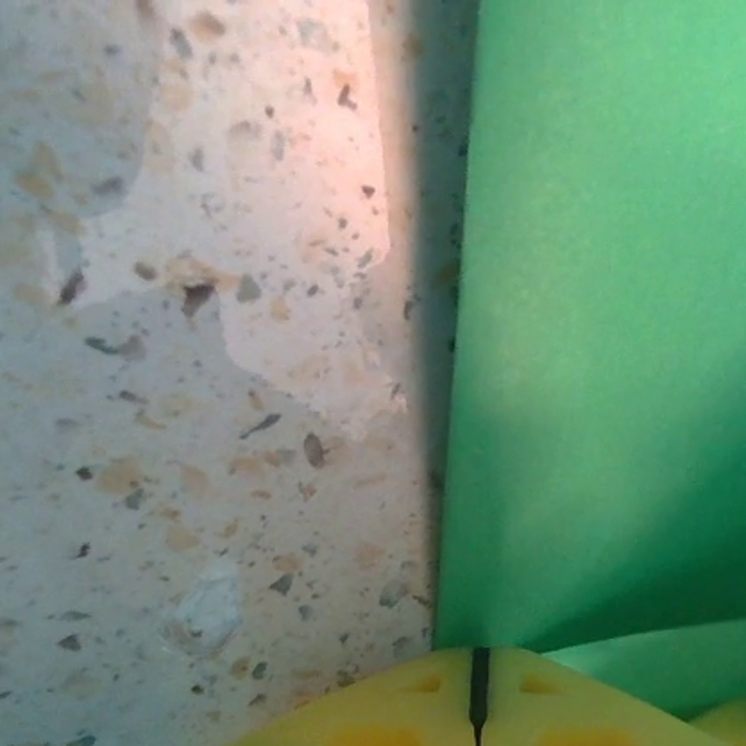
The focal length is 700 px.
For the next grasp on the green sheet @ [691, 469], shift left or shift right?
It's right for the green sheet @ [691, 469].

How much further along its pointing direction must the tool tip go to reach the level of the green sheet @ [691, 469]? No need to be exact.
2 centimetres in the pointing direction.

